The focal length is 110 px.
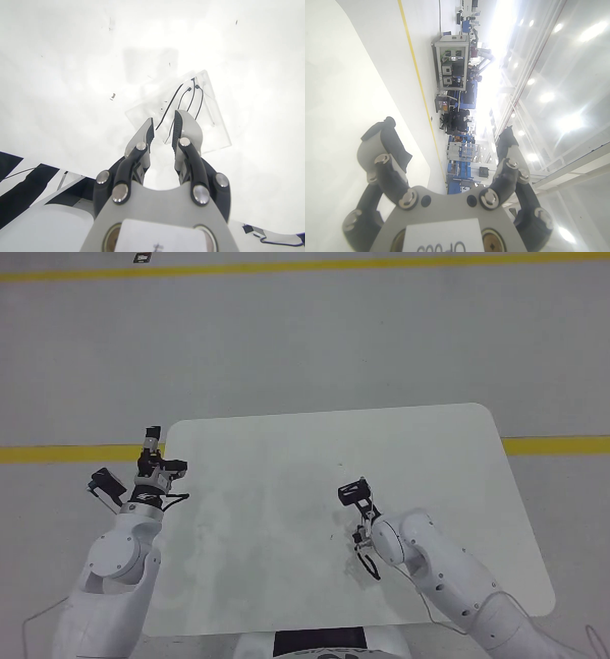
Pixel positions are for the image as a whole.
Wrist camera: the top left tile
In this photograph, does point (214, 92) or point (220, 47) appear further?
point (214, 92)

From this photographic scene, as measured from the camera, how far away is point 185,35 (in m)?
0.117

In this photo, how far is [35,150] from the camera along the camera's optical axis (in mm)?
210

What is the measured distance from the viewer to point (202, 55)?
12.4 centimetres

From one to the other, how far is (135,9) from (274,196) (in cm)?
38.3

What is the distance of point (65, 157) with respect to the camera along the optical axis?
21.3 centimetres

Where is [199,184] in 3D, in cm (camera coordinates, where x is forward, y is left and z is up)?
(6.2, -2.2, -3.9)

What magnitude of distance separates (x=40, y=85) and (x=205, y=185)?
0.237 meters

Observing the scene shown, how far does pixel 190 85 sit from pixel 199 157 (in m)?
0.093

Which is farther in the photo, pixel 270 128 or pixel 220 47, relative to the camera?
pixel 270 128

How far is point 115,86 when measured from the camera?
0.146 m

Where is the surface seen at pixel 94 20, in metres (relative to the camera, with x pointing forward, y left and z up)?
(0.118, 0.074, 0.108)

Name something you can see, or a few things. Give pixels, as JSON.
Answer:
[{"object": "clear plastic tray", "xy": [214, 133]}]

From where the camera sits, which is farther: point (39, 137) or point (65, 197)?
point (65, 197)

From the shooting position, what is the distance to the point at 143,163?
0.272 feet

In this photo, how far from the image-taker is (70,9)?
11.5 cm

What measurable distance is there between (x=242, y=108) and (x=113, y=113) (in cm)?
18.5

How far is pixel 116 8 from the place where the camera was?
112mm
